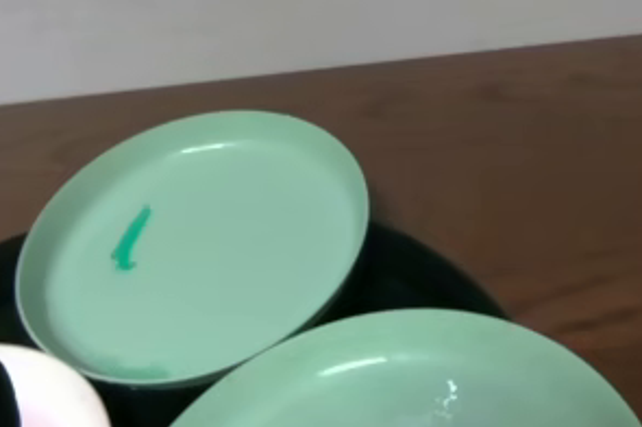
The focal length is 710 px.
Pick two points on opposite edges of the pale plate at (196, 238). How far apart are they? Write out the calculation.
Actual size ≈ 18.2 cm
Opposite edges: (27, 330), (356, 165)
Size in the image = √((356 - 27)² + (330 - 165)²) = 368 px
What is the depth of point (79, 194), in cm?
40.4
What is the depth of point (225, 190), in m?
0.412
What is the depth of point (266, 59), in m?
0.612
